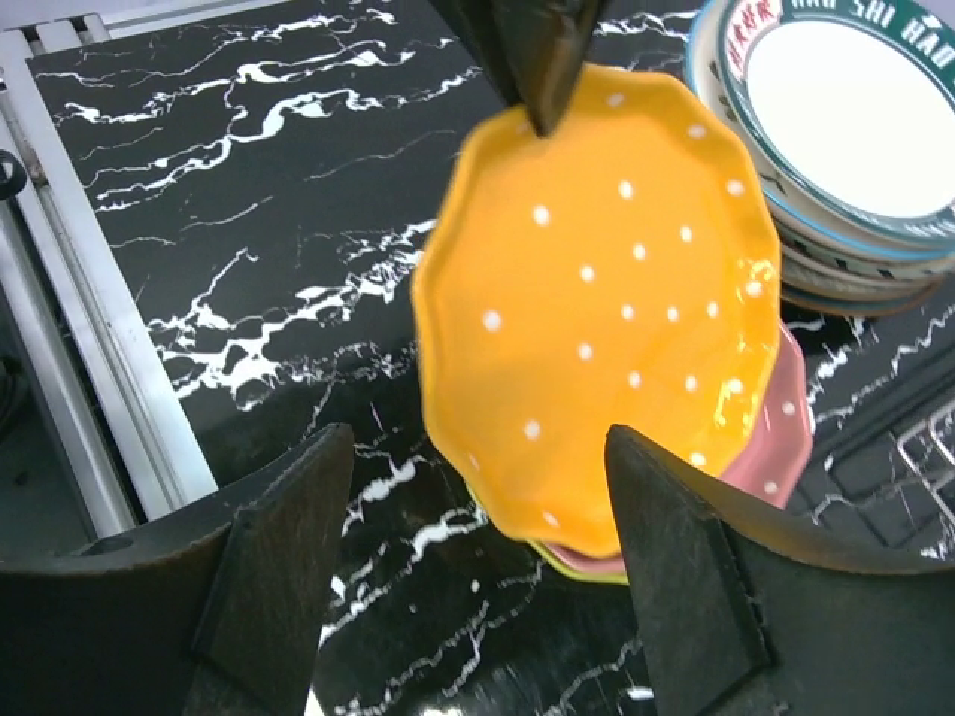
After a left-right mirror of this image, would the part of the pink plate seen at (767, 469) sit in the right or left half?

Left

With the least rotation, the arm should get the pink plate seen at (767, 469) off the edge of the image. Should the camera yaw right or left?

Left

